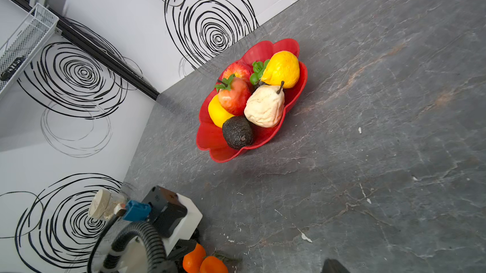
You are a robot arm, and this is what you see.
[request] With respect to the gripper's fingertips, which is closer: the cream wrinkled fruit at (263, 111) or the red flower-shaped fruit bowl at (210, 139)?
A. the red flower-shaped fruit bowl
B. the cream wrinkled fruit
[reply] B
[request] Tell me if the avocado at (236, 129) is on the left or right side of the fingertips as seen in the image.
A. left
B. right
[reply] A
